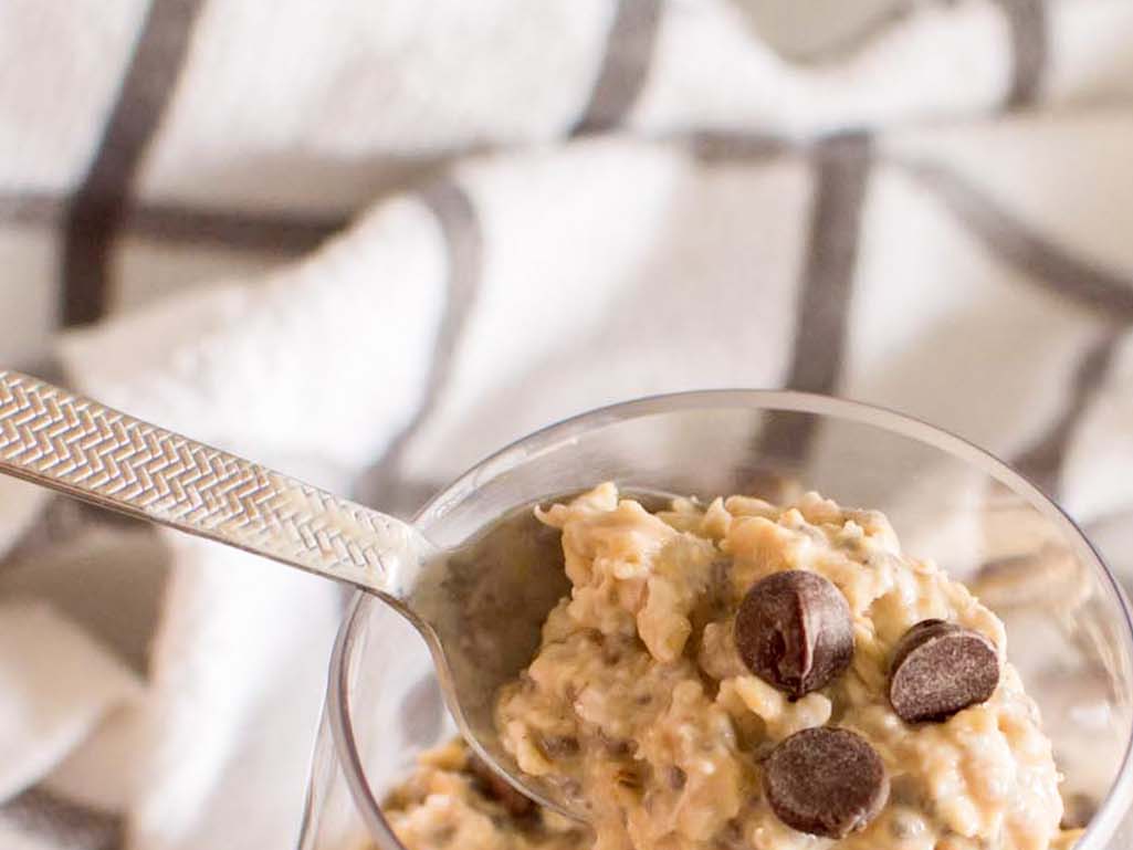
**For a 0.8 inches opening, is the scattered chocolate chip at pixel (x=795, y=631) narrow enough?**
yep

